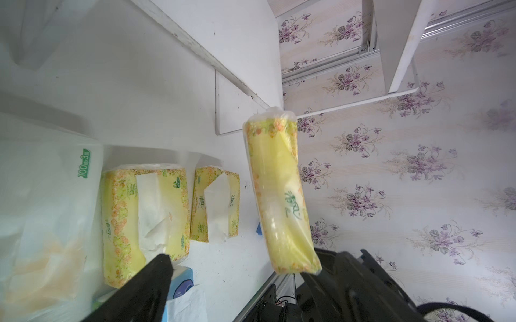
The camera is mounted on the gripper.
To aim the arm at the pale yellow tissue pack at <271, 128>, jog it 1.2 cm to the right and 4.8 cm up.
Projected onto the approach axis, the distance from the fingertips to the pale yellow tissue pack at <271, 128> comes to 6.2 cm.
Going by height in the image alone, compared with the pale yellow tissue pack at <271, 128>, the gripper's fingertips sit lower.
